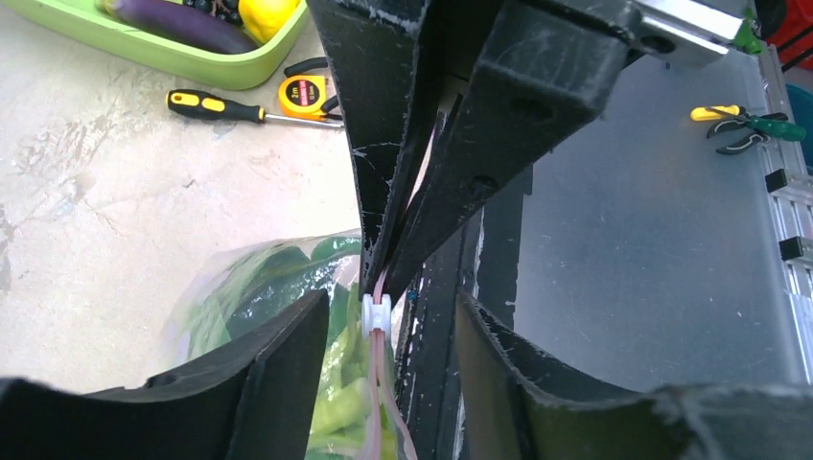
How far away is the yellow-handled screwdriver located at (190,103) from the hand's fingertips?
I'd put it at 16.4 in.
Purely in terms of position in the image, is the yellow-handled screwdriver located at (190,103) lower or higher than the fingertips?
The yellow-handled screwdriver located at (190,103) is higher in the image.
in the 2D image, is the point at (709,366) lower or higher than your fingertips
The point at (709,366) is lower in the 2D image.
